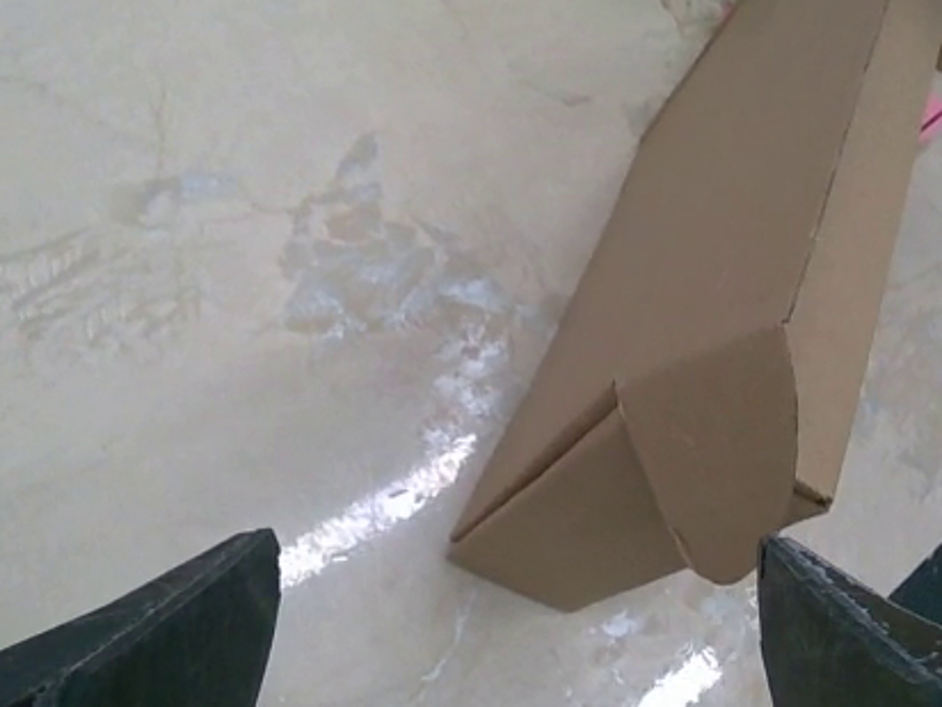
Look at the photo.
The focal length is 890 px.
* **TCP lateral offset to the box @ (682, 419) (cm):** right 3.5
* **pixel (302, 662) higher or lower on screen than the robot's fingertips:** lower
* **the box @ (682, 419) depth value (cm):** 20.1
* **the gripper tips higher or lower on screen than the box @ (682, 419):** lower
